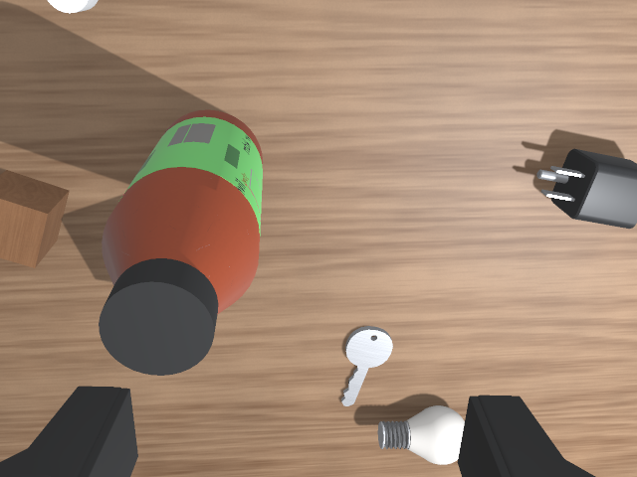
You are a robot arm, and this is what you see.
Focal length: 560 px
Say whether the bottle near (182, 243) sits closer to the lens than the spot at pixel (480, 86) does.
Answer: Yes.
Where along the depth axis is the bulb near (426, 434), counting from the camera? Use cm. Number only.
Answer: 33.6
Give the depth of the block near (29, 218) relative to the camera. Use cm. Number only.
Answer: 25.4
What's the depth to the charger near (595, 188)? Use cm. Number only.
Answer: 27.0
Does the spot at pixel (205, 455) appear deeper in the image than the spot at pixel (228, 56)?
Answer: Yes.
Checking: how far is the spot at pixel (477, 195) from my camera right now? Use cm. Number only.
Answer: 29.9
Give me the range from the camera to the key near (364, 357). Use cm. Number only.
Answer: 33.6
